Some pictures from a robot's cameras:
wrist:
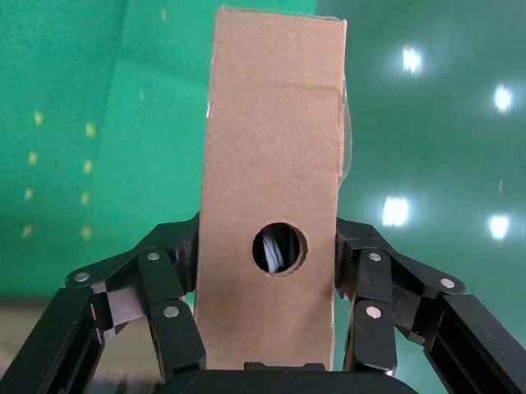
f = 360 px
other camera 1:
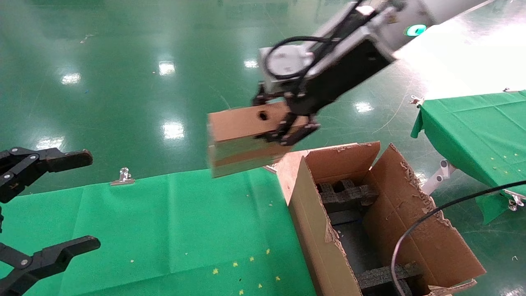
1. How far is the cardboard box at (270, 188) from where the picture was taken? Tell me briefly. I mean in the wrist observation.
Approximately 5.1 in.
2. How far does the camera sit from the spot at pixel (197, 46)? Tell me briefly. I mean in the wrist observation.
Around 23.5 in.
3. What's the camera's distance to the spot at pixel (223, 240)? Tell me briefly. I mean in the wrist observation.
Roughly 5.0 in.
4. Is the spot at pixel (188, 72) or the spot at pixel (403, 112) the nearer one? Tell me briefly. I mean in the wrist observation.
The spot at pixel (188, 72), by the look of it.
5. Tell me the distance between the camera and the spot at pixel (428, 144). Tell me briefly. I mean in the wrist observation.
About 30.3 in.
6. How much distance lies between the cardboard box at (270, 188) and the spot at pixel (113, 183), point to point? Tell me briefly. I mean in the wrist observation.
Approximately 18.5 in.
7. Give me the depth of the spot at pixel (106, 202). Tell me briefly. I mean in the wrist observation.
Maybe 21.0 in.
